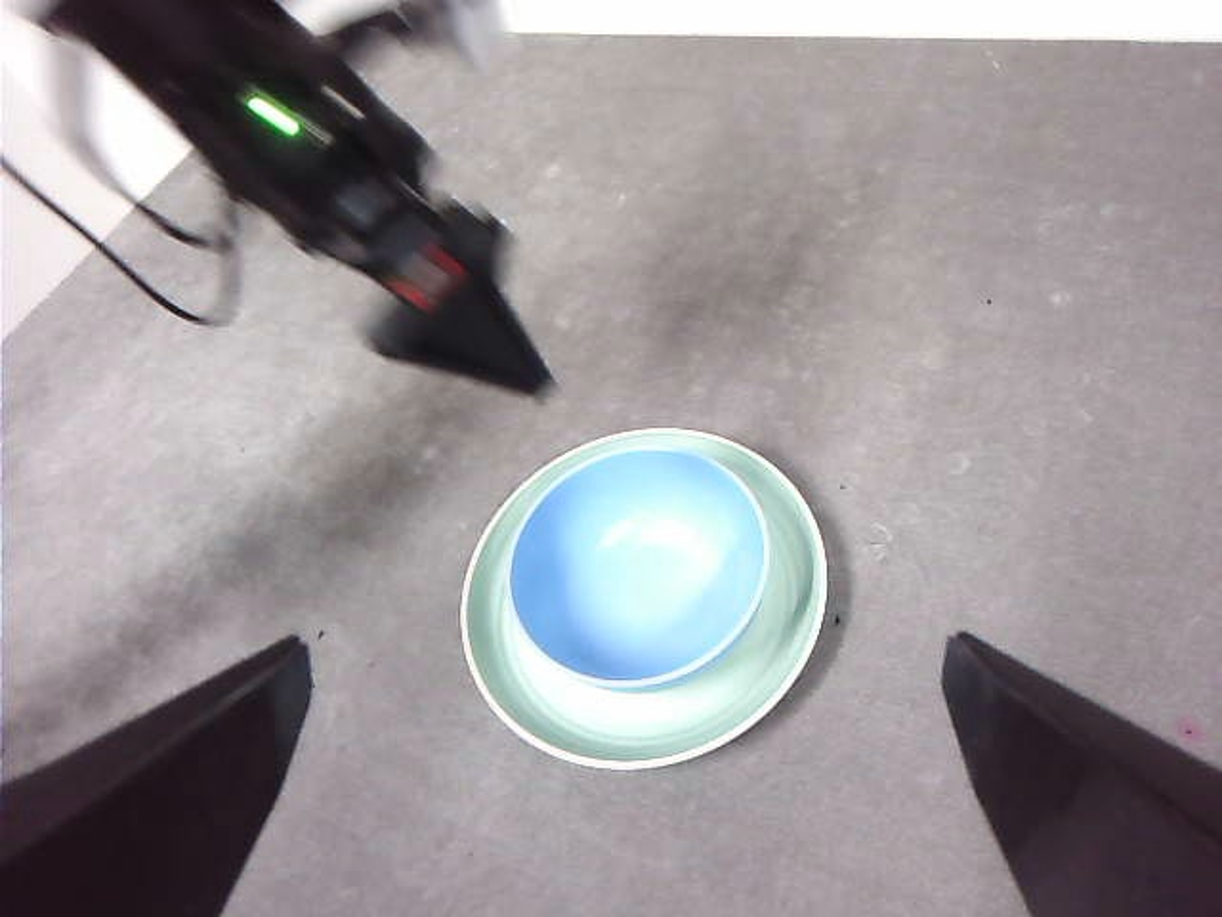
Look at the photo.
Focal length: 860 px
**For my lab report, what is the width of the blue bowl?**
around 13.0 centimeters

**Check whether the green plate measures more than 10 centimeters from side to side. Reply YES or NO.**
YES

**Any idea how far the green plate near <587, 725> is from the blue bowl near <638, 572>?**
around 9.0 centimeters

